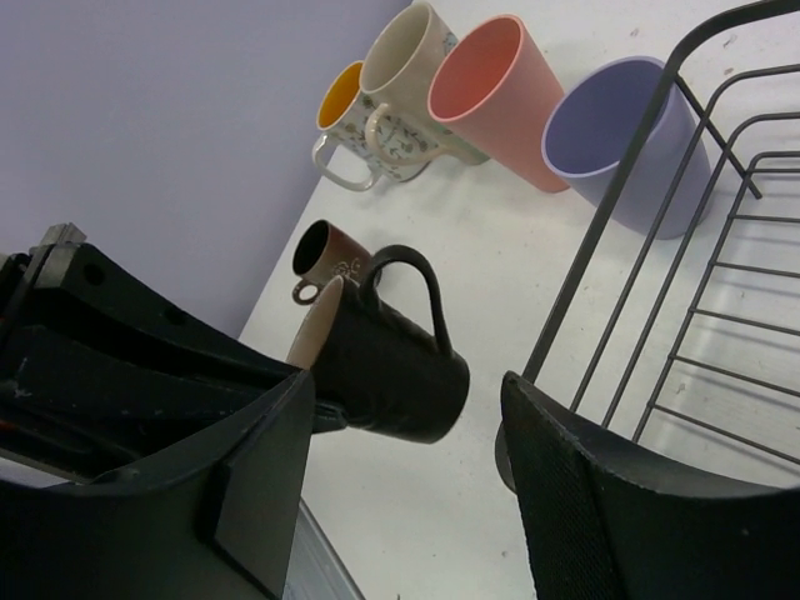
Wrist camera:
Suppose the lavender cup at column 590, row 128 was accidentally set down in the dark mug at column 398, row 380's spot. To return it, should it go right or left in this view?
right
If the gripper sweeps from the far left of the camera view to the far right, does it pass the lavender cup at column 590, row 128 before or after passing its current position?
after
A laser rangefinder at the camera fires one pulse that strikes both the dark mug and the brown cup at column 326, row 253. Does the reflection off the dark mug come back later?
no
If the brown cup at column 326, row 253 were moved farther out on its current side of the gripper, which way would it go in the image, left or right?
left
